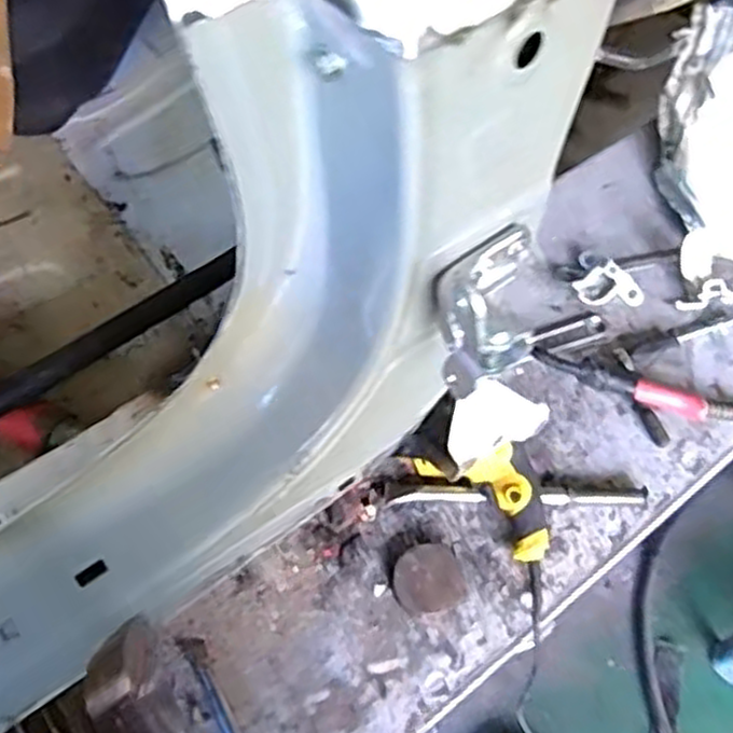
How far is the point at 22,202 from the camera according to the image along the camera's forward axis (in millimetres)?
867

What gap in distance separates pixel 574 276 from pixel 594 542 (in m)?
0.412

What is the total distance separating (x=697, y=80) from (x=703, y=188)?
201mm

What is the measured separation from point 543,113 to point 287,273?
0.186 metres

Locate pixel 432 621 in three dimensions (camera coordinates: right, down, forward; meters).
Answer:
(0.079, 0.298, 0.999)

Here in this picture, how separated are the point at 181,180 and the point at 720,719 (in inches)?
48.75

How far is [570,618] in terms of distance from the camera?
1506mm

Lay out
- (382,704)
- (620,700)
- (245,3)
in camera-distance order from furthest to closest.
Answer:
(620,700), (382,704), (245,3)

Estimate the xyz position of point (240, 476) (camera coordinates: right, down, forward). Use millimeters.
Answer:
(-85, 75, 580)

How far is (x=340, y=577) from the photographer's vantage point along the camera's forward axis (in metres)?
1.024

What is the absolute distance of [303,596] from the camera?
3.335 feet

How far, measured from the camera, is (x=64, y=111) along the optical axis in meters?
0.881

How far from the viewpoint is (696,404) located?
1.081 m

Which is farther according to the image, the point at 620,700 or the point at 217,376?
the point at 620,700

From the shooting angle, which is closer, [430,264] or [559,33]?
[559,33]

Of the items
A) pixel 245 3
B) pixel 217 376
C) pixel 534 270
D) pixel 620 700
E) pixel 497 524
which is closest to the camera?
pixel 245 3

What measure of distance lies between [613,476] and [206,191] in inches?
24.51

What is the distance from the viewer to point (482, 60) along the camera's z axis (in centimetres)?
37.7

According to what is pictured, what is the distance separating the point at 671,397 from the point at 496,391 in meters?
0.484

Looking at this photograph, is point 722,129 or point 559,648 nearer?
point 722,129

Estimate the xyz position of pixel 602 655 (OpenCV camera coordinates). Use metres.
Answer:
(0.411, 0.502, 1.471)

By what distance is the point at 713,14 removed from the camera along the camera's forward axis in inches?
54.26

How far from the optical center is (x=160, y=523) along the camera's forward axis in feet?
1.908
